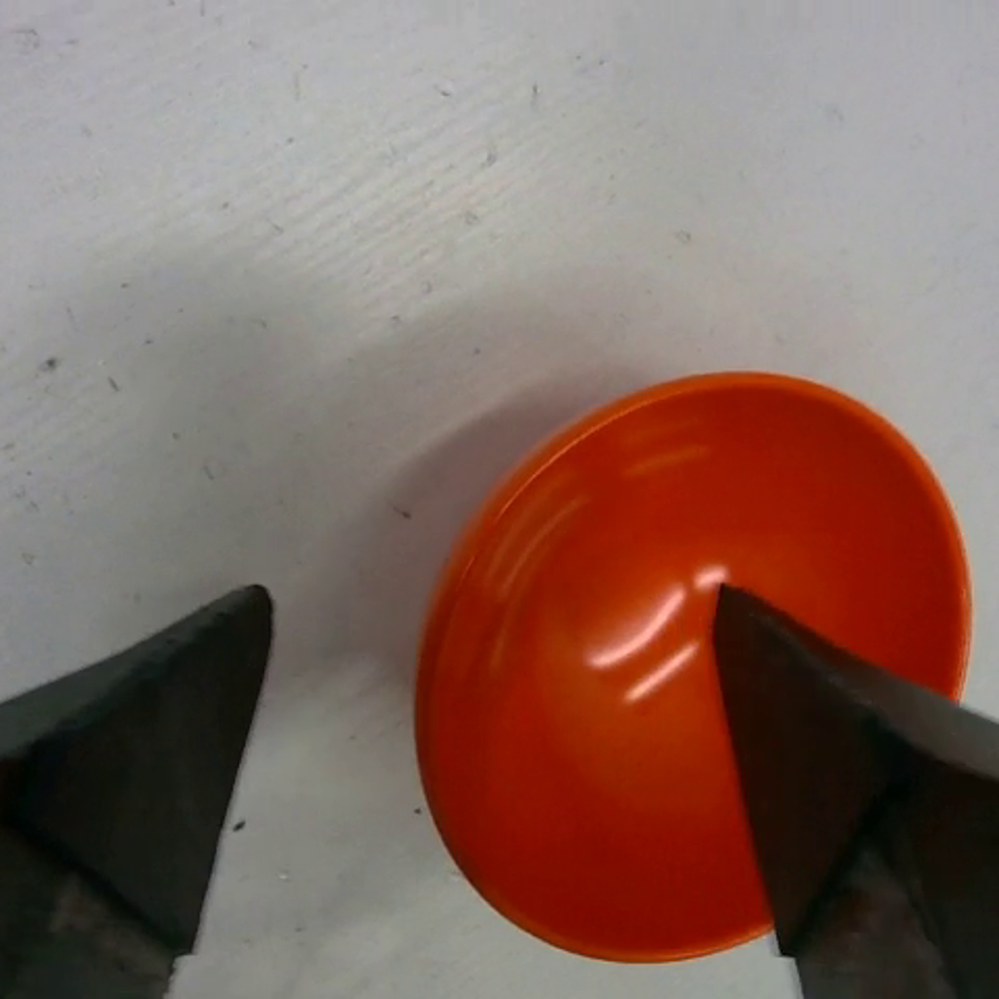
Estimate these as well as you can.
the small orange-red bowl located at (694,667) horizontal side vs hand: Right.
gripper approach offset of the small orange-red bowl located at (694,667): 0.017 metres.
